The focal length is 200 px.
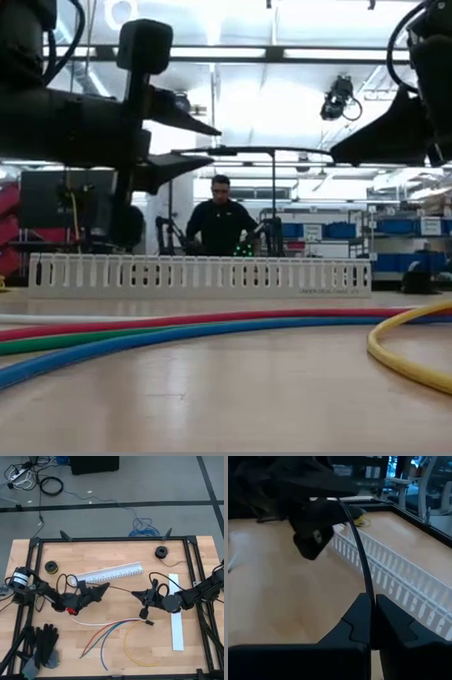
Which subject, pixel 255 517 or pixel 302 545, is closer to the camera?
pixel 302 545

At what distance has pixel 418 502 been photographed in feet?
5.921

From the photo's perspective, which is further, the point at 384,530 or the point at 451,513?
the point at 451,513

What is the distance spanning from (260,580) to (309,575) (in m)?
0.079

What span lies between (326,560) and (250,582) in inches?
5.49

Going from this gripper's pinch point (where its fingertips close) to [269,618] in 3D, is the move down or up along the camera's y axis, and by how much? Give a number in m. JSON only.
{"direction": "down", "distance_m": 0.048}

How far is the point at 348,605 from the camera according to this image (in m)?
0.301

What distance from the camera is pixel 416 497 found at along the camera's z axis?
188.7cm

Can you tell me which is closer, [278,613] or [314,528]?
[314,528]

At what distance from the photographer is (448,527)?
2.918 m

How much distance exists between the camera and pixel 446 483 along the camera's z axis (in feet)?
5.645

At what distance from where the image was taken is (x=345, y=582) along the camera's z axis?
0.342 metres

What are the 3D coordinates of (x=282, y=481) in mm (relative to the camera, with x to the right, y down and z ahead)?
(-52, -79, 186)

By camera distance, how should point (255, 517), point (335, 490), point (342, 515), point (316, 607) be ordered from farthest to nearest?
point (255, 517) → point (316, 607) → point (342, 515) → point (335, 490)

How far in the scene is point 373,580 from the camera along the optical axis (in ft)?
1.115

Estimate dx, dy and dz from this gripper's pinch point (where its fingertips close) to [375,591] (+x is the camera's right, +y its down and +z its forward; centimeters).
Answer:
(4.4, 2.2, 23.1)

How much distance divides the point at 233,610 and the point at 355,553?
8.14 inches

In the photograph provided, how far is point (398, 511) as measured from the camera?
0.661 m

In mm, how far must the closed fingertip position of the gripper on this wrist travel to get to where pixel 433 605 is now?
175

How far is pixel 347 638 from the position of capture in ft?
0.201

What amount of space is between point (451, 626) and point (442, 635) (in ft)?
0.065

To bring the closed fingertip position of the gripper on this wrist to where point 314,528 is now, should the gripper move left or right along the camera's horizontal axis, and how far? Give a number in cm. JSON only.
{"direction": "left", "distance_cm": 4.7}

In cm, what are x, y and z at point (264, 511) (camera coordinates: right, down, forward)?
(-9.3, -7.0, 25.4)

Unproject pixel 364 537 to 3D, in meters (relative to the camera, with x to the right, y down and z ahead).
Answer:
(0.051, -0.062, 0.411)

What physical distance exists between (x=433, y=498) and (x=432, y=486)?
10.8 cm

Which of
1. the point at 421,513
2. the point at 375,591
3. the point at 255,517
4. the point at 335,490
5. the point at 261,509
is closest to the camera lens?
the point at 335,490

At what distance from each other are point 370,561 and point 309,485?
0.585 ft
